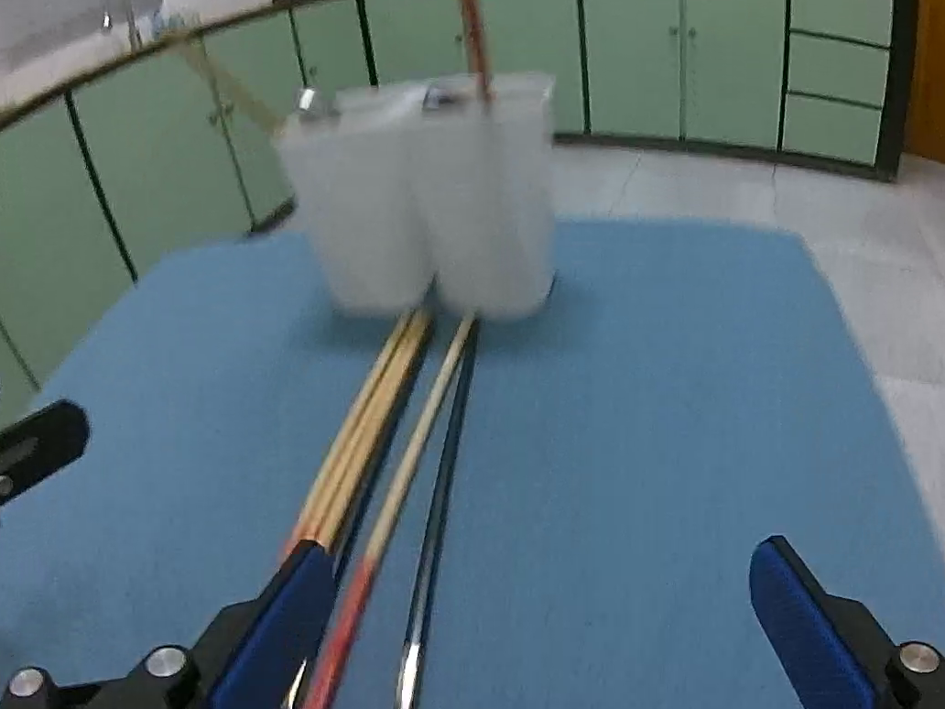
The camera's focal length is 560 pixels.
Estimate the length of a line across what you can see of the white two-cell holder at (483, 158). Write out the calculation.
Physical size ≈ 7.0 cm
Opposite edges: (416, 196), (550, 196)
Size in the image = 550 - 416 = 134 px
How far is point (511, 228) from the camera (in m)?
0.281
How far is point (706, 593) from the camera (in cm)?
18.2
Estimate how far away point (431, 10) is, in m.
1.827
